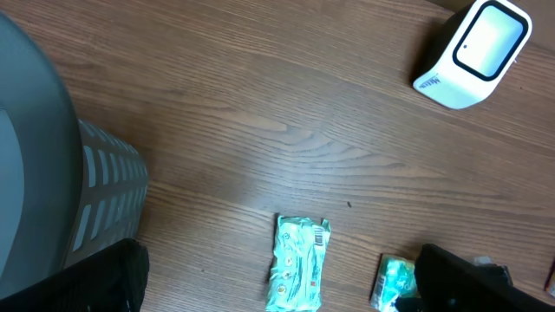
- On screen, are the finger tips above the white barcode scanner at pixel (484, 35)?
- No.
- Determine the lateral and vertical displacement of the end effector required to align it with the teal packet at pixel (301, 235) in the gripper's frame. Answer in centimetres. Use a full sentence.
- The alignment correction needed for the teal packet at pixel (301, 235) in the end effector's frame is 3 centimetres to the right and 18 centimetres down.
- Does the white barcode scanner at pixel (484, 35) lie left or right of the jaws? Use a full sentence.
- Horizontally, the white barcode scanner at pixel (484, 35) is offset from the gripper to the right.
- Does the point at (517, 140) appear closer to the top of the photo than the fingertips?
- Yes.
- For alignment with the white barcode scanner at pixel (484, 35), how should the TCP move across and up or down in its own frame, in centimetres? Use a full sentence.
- To line the gripper up with the white barcode scanner at pixel (484, 35) in its own frame, it should move 26 centimetres to the right and 6 centimetres up.
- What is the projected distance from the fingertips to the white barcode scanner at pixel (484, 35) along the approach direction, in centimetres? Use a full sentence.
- In the pointing direction, the distance still to close between the jaws and the white barcode scanner at pixel (484, 35) is 32 centimetres.
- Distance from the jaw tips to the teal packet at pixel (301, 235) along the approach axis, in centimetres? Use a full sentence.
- Projected onto the approach axis, the distance from the fingertips to the teal packet at pixel (301, 235) comes to 22 centimetres.
